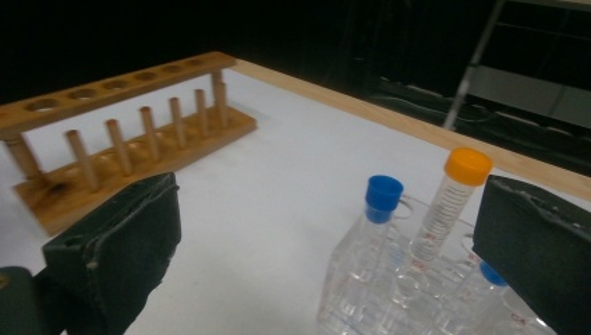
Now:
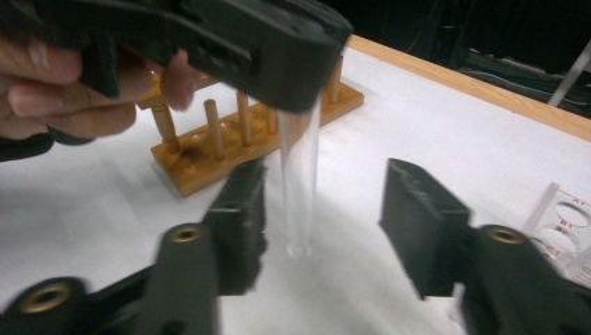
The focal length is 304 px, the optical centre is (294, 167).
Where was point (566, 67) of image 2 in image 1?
[454, 91]
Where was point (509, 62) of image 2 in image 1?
[413, 88]
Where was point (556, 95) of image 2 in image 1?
[451, 114]
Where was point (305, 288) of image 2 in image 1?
[176, 315]
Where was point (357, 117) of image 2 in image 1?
[250, 141]
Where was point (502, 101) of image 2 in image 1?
[385, 119]
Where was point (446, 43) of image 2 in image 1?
[358, 73]
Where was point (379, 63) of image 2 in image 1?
[277, 90]
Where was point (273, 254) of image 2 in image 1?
hidden
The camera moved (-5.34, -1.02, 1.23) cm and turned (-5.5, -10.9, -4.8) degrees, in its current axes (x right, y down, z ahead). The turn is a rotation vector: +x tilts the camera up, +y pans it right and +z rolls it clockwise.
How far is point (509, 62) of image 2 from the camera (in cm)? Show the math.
Match in image 1: (413, 88)
Lens distortion: small
With the camera's turn undone = (413, 88) rotated by (5.5, 10.9, 4.8) degrees = (500, 60)
Disparity in x = 500 − 509 = -9 px, too small to triangulate
Estimated depth ≈ 186.5 cm
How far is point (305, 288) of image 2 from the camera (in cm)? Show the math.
Match in image 1: (176, 315)
Lens distortion: small
With the camera's turn undone = (176, 315) rotated by (5.5, 10.9, 4.8) degrees = (232, 267)
Disparity in x = 232 − 305 = -73 px
Pixels from centre = 232 − 294 = -62 px
Depth = (focal length × move right − pixels from centre × move ahead) ÷ disparity = (304 × (-5.34) − (-62) × 1.23) ÷ (-73) = (-1623.36 − (-76.26)) ÷ (-73) = -1547.1 ÷ (-73) = 21.2 cm
